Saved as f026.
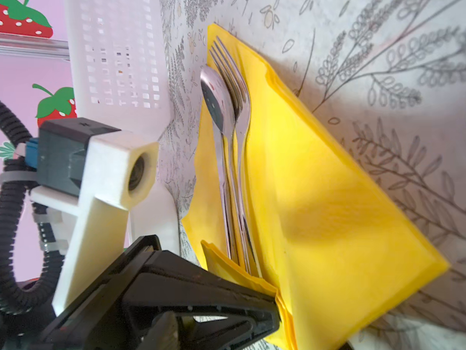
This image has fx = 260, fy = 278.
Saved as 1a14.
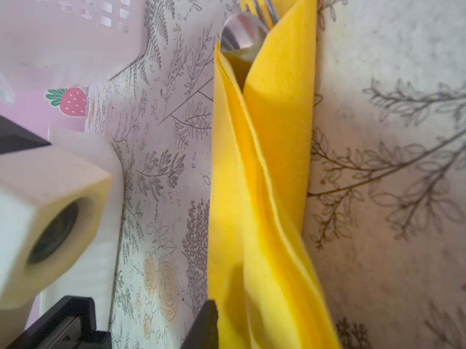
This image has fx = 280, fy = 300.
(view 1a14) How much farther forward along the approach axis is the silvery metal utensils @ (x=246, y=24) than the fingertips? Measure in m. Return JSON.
{"estimate_m": 0.047}
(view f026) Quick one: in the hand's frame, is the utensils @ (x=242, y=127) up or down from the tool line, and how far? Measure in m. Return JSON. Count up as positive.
{"up_m": 0.042}
